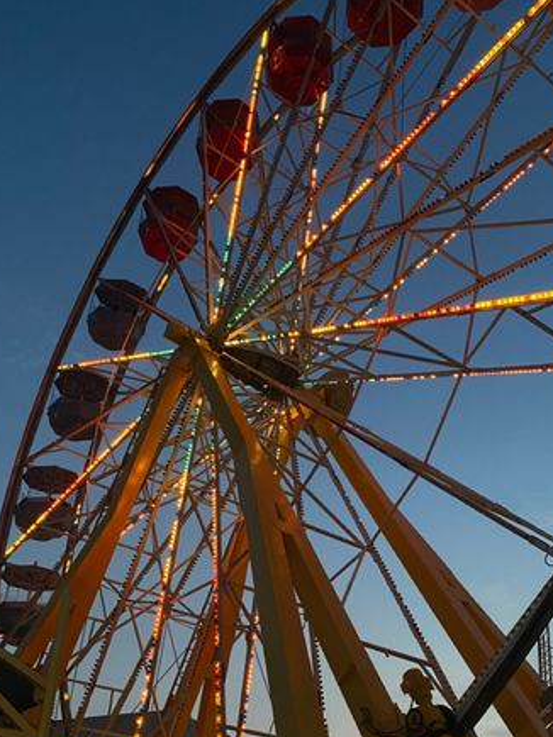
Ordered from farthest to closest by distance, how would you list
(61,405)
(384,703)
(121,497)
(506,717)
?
(61,405)
(121,497)
(506,717)
(384,703)

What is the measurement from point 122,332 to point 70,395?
1.89m

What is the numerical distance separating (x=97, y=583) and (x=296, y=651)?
3.97m

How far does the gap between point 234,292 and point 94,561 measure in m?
4.28

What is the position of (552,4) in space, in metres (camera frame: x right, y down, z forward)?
(2.87, -3.79, 9.42)

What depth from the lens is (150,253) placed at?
1551 centimetres

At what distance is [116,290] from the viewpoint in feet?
50.5

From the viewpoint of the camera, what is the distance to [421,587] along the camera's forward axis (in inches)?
437

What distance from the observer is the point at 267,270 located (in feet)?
42.4

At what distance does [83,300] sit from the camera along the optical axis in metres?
15.3

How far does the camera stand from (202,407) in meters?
13.7

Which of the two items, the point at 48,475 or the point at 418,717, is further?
the point at 48,475

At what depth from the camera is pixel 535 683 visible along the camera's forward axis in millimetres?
10060

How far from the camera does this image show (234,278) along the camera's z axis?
12585 mm

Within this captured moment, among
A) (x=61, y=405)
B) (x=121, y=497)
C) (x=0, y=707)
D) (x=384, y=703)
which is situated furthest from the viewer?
(x=61, y=405)

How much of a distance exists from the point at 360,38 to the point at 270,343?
4.46 m

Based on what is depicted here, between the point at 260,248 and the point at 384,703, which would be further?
the point at 260,248

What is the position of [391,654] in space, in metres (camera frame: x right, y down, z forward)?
(1.33, 3.34, 10.04)

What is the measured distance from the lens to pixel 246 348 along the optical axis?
41.6 ft

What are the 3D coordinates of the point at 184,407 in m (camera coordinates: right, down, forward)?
(-1.39, 0.59, 13.16)

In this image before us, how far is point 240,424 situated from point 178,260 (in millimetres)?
4611

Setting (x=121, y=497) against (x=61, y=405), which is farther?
(x=61, y=405)

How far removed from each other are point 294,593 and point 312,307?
5475 mm
